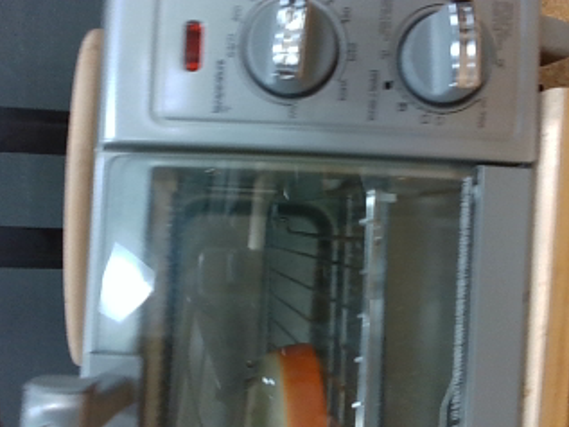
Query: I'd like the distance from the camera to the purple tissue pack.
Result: I can't spot any purple tissue pack.
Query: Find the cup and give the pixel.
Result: I don't see the cup anywhere in the frame.
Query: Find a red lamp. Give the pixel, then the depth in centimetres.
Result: [191, 43], 21.7 cm
